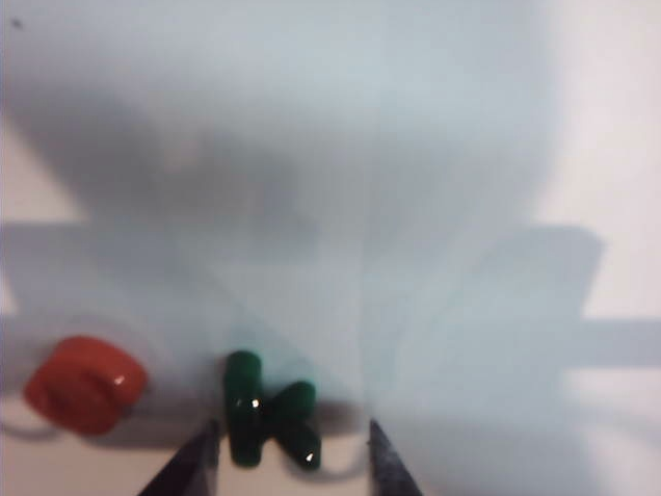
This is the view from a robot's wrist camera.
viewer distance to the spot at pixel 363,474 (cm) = 12.4
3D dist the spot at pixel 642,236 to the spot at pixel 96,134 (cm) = 9.4
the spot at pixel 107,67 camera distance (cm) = 6.9
